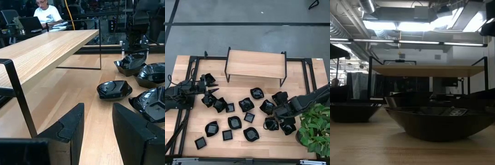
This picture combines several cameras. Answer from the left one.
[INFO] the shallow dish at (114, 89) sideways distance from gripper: right by 6.3 cm
